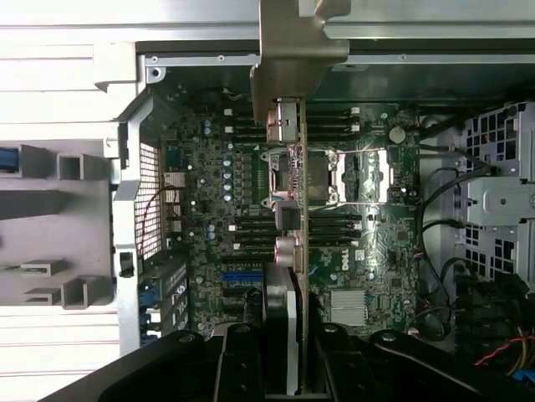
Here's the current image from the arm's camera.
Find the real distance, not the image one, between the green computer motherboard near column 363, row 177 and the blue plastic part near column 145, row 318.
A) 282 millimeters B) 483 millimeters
A)
